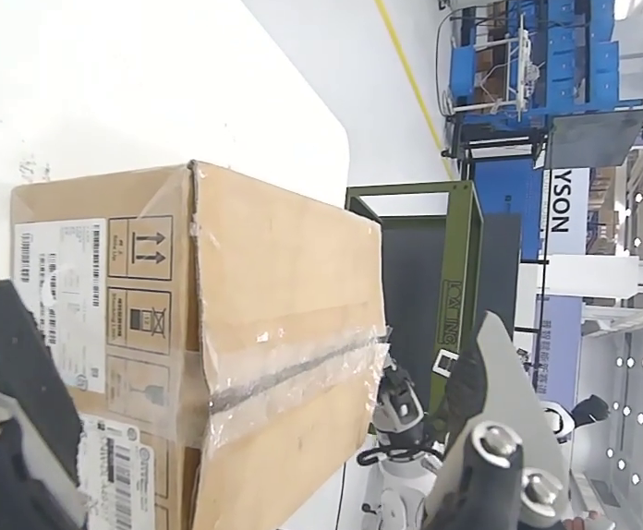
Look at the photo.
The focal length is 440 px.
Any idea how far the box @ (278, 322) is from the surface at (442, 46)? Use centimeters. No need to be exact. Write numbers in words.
five hundred fifty-one centimetres
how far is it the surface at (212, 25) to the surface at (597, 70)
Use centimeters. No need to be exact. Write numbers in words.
six hundred eight centimetres
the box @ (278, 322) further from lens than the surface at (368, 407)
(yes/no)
no
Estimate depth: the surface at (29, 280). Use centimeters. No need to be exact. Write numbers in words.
twenty-six centimetres
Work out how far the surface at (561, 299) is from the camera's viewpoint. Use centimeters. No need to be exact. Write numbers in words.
six hundred thirty-five centimetres
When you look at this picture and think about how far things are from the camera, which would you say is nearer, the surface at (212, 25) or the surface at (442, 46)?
the surface at (212, 25)
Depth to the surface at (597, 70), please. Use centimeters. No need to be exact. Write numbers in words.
five hundred thirty-two centimetres
